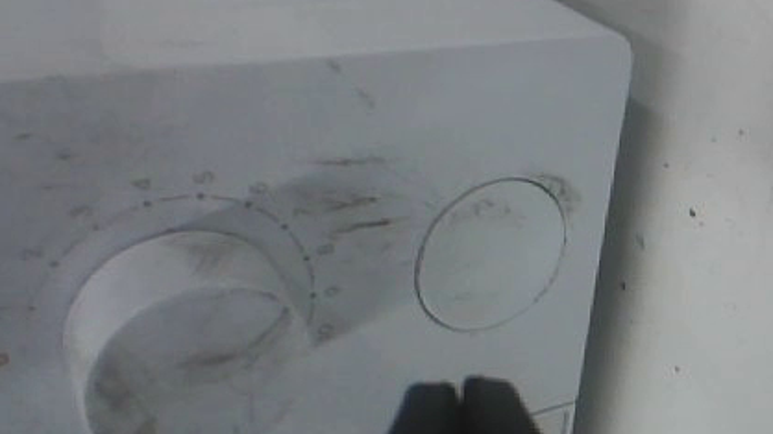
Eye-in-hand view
In this image, the depth of the round button is roughly 19 centimeters.
Side to side, the width of the round button is about 4 centimeters.
